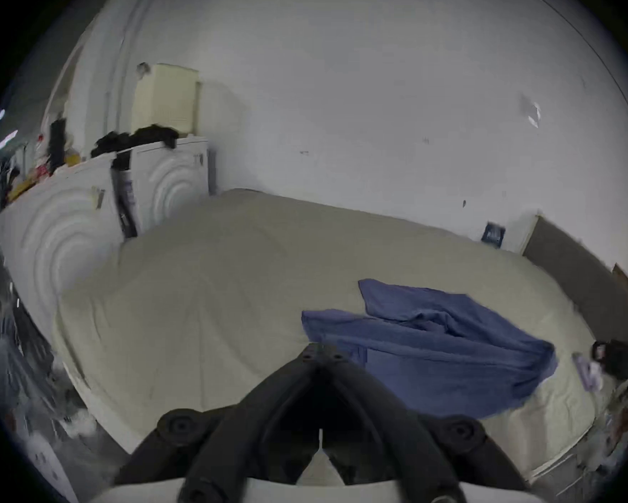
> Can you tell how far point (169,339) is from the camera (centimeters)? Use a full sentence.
The distance between the lens and point (169,339) is 29.6cm.
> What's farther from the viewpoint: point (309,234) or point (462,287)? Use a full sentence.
Seen from the camera, of point (309,234) and point (462,287) the further one is point (309,234).
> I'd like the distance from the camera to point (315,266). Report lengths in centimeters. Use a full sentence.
The estimated depth of point (315,266) from the camera is 54.0cm.
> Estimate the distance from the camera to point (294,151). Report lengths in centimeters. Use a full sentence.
The distance from the camera to point (294,151) comes out to 106.6cm.
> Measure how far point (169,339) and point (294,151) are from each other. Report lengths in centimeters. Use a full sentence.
The distance of point (169,339) from point (294,151) is about 107.2cm.
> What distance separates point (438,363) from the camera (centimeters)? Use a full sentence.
Point (438,363) lies at roughly 28.3cm from the camera.
